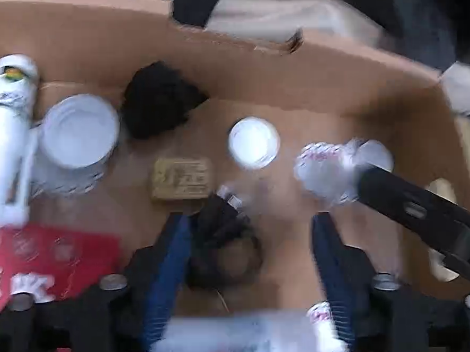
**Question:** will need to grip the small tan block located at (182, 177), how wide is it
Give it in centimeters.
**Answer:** Just about 2.3 centimeters.

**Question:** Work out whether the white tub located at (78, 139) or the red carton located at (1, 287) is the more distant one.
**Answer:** The white tub is further.

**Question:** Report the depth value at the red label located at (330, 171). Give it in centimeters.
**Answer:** It's roughly 21.5 centimeters from the lens.

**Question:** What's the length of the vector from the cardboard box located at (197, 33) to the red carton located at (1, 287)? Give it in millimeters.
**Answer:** Just about 149 millimeters.

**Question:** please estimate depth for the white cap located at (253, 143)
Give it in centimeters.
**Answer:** 18.9 centimeters or so.

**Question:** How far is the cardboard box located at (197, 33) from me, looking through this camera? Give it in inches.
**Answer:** Close to 6.2 inches.

